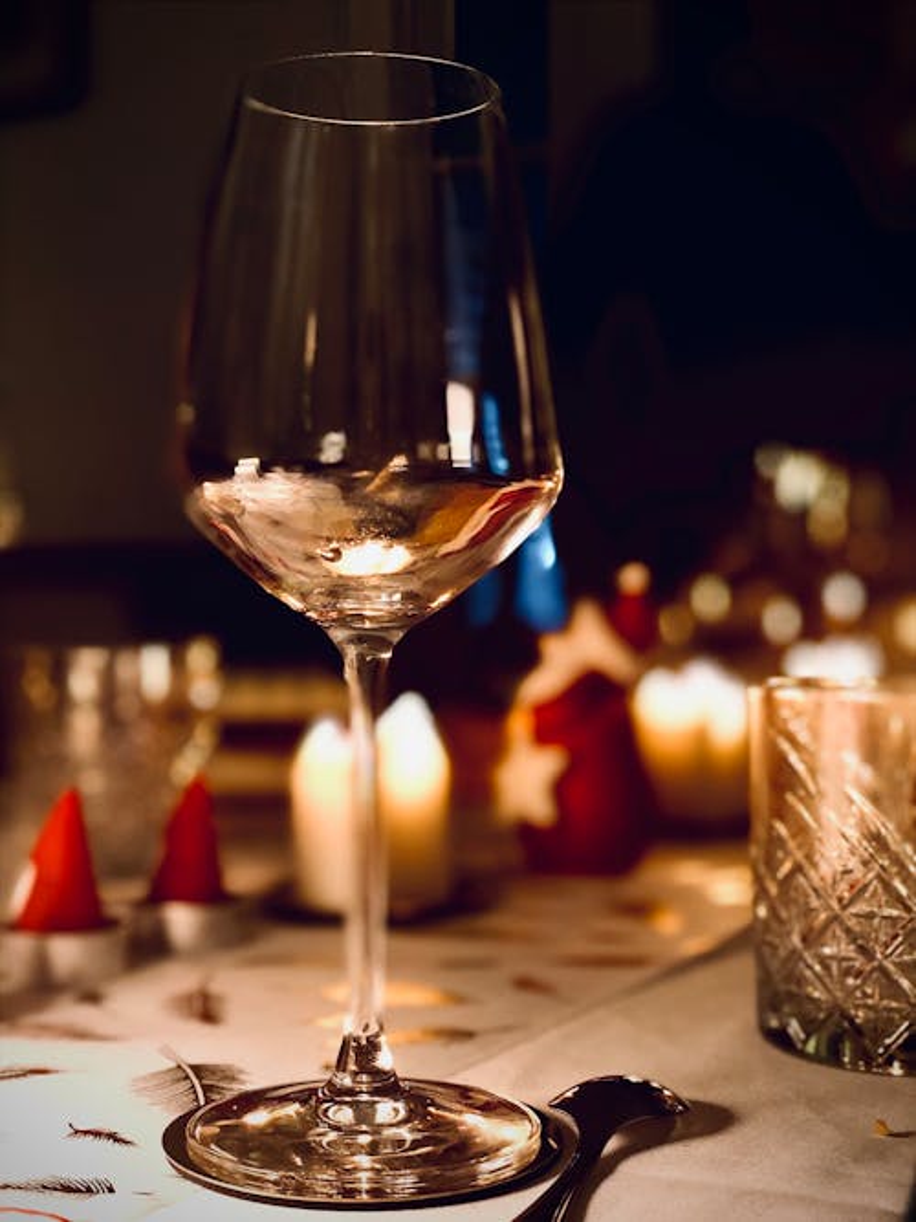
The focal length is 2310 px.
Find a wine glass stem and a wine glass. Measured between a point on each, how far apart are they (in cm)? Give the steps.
Wine glass stem: at (367, 882), depth ≈ 46.8 cm
Wine glass: at (363, 510), depth ≈ 46.0 cm
Gap across the image ≈ 7.5 cm
Depth gap = 46.8 − 46.0 = 0.8 cm
Distance = √(gap across the image² + depth gap²) = √(7.5² + 0.8²) = 7.5 cm
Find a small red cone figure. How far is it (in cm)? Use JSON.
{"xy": [61, 874], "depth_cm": 59.7}
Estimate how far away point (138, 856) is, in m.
0.752
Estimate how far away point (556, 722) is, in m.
0.734
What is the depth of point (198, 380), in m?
0.479
